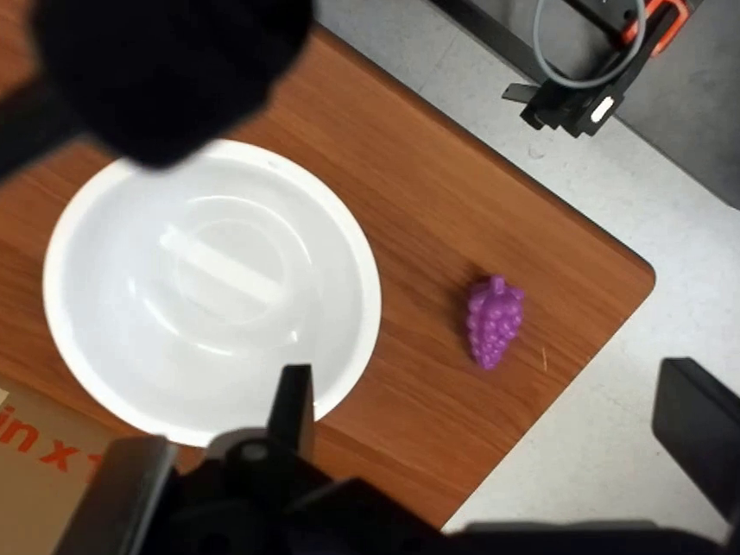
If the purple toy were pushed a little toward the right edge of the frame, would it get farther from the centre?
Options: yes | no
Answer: yes
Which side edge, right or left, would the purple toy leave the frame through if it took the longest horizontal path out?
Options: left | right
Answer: left
